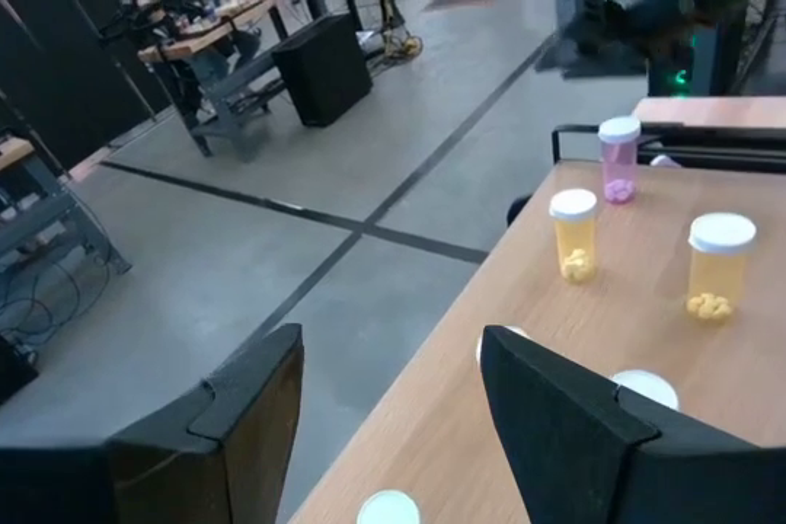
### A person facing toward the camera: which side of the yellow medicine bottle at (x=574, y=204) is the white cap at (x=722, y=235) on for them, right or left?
Left.

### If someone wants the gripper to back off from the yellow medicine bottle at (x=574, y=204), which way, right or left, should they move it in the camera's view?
Left.

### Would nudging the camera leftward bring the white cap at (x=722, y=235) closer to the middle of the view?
No.

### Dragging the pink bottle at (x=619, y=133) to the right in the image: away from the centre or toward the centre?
Away from the centre.

